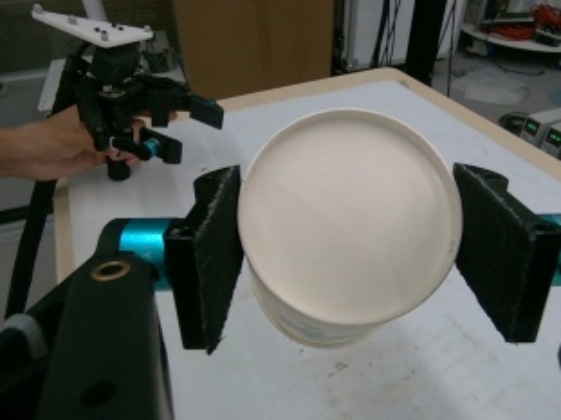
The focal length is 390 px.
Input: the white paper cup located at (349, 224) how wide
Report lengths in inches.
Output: around 2.2 inches
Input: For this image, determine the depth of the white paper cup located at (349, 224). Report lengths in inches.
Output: around 3.8 inches
